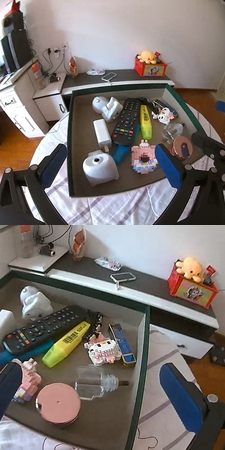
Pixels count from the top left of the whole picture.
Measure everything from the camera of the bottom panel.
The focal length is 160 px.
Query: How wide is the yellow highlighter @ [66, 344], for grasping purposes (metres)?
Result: Roughly 0.026 metres.
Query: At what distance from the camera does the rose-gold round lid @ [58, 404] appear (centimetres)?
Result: 14.3 centimetres from the camera.
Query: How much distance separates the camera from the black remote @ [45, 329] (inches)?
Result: Close to 9.6 inches.
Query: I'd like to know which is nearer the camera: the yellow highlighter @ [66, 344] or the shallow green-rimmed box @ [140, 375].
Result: Closer: the shallow green-rimmed box
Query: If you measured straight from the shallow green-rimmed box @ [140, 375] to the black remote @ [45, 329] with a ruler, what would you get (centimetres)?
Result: About 15.1 centimetres, straight-line.
